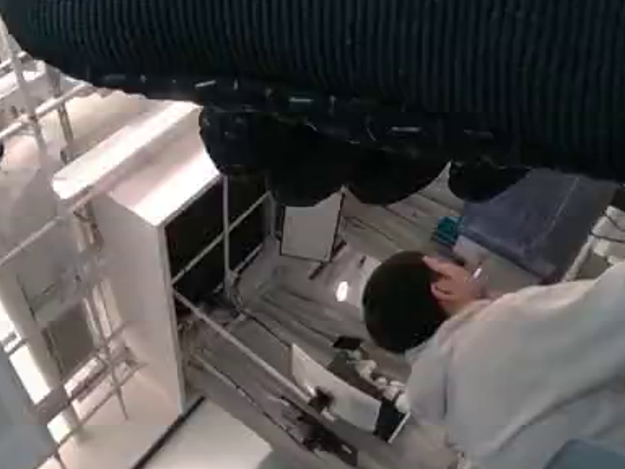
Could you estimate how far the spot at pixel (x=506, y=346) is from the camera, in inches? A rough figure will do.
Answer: 40 in
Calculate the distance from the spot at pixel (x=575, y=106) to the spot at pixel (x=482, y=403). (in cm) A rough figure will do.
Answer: 106 cm
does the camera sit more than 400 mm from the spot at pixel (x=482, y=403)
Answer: yes
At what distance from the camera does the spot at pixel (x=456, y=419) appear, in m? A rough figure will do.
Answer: 1.10 m
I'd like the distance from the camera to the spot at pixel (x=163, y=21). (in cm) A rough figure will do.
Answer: 8 cm
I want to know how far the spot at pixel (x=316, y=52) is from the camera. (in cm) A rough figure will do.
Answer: 7 cm
